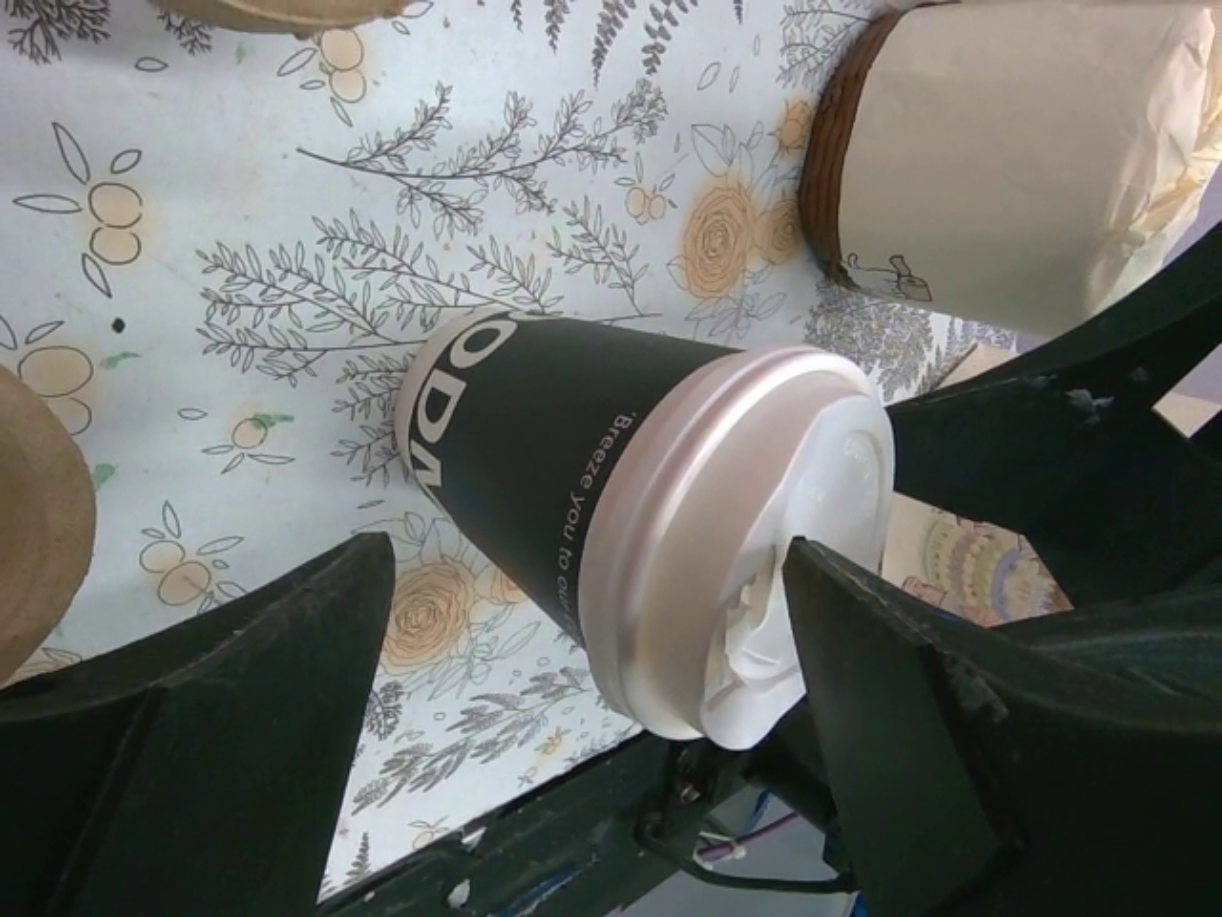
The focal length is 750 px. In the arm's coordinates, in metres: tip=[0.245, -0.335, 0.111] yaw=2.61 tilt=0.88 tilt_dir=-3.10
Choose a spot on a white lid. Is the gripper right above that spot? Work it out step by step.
White lid: at (770, 447)
Where the gripper would land: (589, 555)
Offset right in the image ~ 0.019 m
Offset up in the image ~ 0.026 m
Image right, in the arm's axes = (cos(yaw), sin(yaw)) = (cos(2.61), sin(2.61)) = (-0.862, 0.507)
Image up, in the arm's axes = (-sin(yaw), cos(yaw)) = (-0.507, -0.862)
Move = offset right * image right + offset up * image up = 0.019 * (-0.862, 0.507) + 0.026 * (-0.507, -0.862) = (-0.030, -0.013) m
New position = tip + move = (0.245, -0.335) + (-0.030, -0.013) = (0.215, -0.348) m
Distance to move = sqrt((-0.030)**2 + (-0.013)**2) = 0.033 m
Lined up (within 0.02 m)? 0.033 >= 0.02, so no
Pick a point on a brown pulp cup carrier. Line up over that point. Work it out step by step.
Brown pulp cup carrier: at (48, 514)
Where the gripper would land: (589, 555)
Offset right in the image ~ -0.077 m
Offset up in the image ~ 0.020 m
Image right, in the arm's axes = (cos(yaw), sin(yaw)) = (cos(2.61), sin(2.61)) = (-0.862, 0.507)
Image up, in the arm's axes = (-sin(yaw), cos(yaw)) = (-0.507, -0.862)
Move = offset right * image right + offset up * image up = -0.077 * (-0.862, 0.507) + 0.020 * (-0.507, -0.862) = (0.056, -0.056) m
New position = tip + move = (0.245, -0.335) + (0.056, -0.056) = (0.301, -0.391) m
Distance to move = sqrt(0.056**2 + (-0.056)**2) = 0.079 m
Lined up before the move (within 0.02 m)? 0.079 >= 0.02, so no
